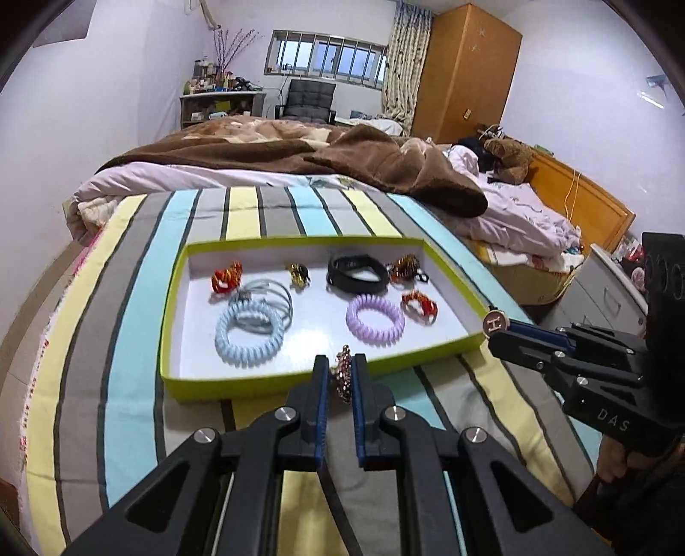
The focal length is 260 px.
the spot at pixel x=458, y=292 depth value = 27 centimeters.
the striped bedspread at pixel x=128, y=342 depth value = 17 centimeters.
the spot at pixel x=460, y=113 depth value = 156 centimeters.
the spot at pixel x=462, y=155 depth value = 100 centimeters.
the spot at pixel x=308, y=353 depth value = 20 centimeters.
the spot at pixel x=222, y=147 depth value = 63 centimeters.
